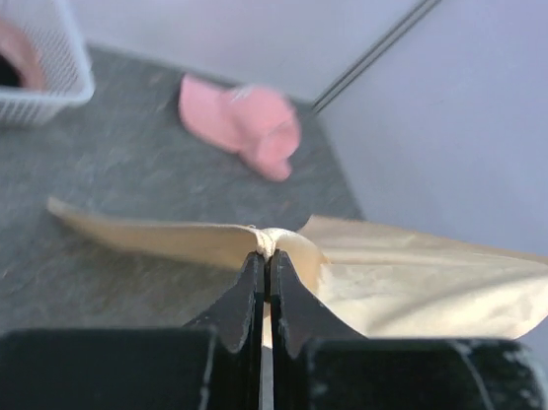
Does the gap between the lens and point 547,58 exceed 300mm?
Yep

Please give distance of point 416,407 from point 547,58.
Roughly 923mm

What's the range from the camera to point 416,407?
Roughly 30mm

